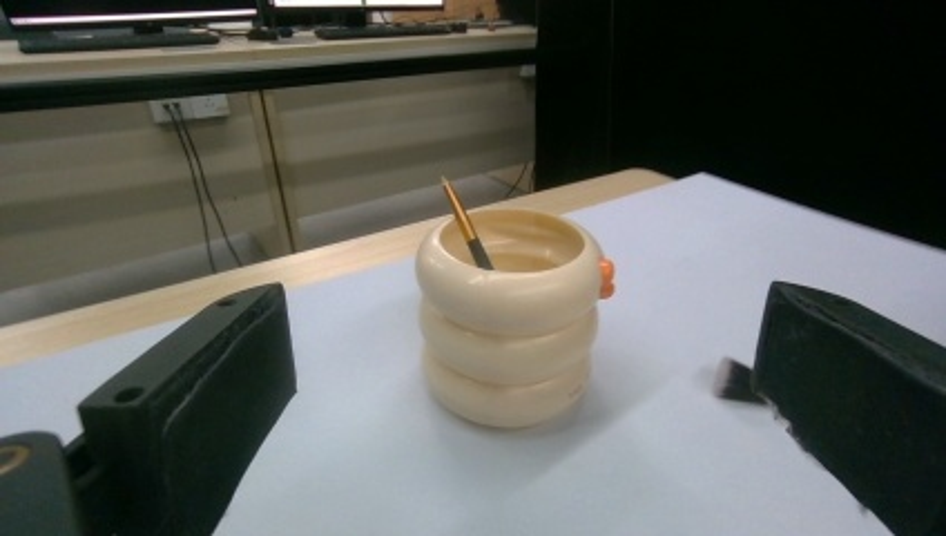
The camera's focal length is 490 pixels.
Question: Tell me how wide the holder is. Answer in centimeters. Round it. Say it as you would aloud.
Answer: nine centimetres

Question: What's nearer the camera in this picture, the makeup brush or the holder?
Answer: the holder

